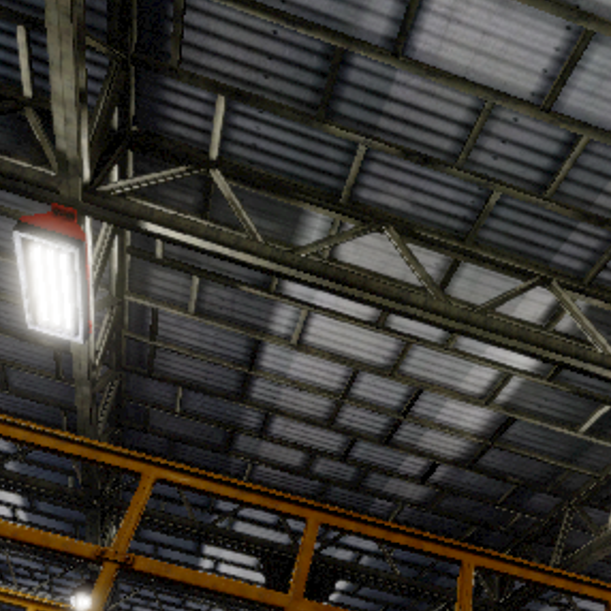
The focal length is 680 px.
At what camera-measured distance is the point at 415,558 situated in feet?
48.3

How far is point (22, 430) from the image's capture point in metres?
4.30

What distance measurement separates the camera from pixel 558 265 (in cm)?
725

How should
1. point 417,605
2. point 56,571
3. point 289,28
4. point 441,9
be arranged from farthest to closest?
point 56,571 > point 417,605 > point 289,28 > point 441,9

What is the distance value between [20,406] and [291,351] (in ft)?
19.3

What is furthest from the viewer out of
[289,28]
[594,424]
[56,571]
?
[56,571]

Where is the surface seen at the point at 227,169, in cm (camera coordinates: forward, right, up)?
(716, -76, 142)

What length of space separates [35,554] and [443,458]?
41.7 feet

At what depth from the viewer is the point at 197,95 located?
6.72 meters

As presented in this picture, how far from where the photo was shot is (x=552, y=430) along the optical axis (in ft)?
32.2

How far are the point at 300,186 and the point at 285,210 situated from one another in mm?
461

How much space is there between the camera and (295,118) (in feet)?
21.5

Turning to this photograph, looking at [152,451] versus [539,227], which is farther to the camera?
[152,451]

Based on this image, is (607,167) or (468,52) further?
(607,167)

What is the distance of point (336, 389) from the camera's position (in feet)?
33.8

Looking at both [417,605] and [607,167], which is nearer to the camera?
[607,167]

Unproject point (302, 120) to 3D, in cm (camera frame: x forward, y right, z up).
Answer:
(654, 0, 180)

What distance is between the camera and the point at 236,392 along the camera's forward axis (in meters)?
11.0

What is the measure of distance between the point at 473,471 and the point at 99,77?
8.04 metres

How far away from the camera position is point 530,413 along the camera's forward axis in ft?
31.5

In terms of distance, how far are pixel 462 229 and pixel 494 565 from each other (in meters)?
3.82

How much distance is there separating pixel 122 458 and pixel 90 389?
5601 mm

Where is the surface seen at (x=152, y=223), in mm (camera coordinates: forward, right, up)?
(6561, -1360, 787)
